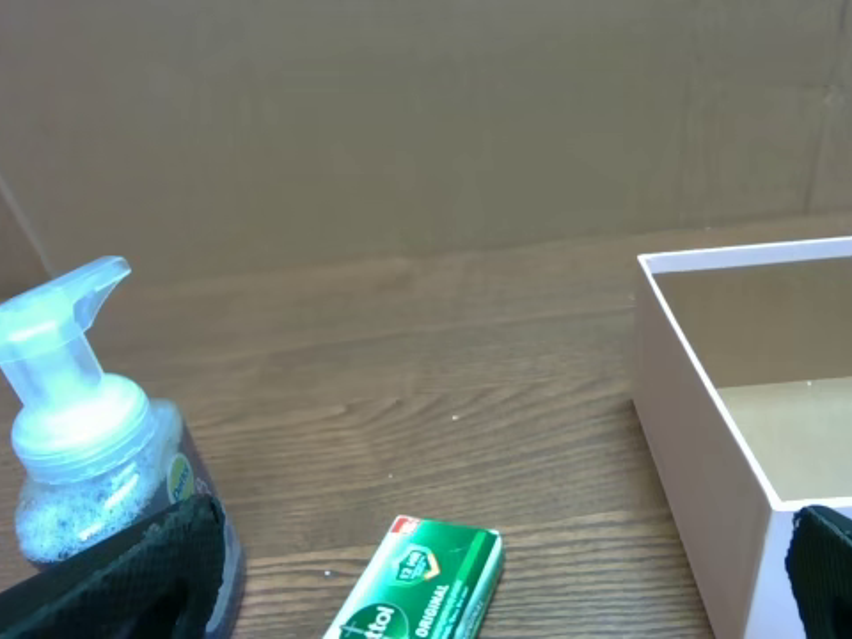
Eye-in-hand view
If the green packet at (421, 595) and the spray bottle at (105, 449) traded places in a tray, with the green packet at (421, 595) moving to where the spray bottle at (105, 449) is, which way in the image would the green packet at (421, 595) move, right or left?
A) right
B) left
B
Bucketing x into two bins where bin 0 is the right half, which does the spray bottle at (105, 449) fall in, column 0 or column 1?
A) column 0
B) column 1
B
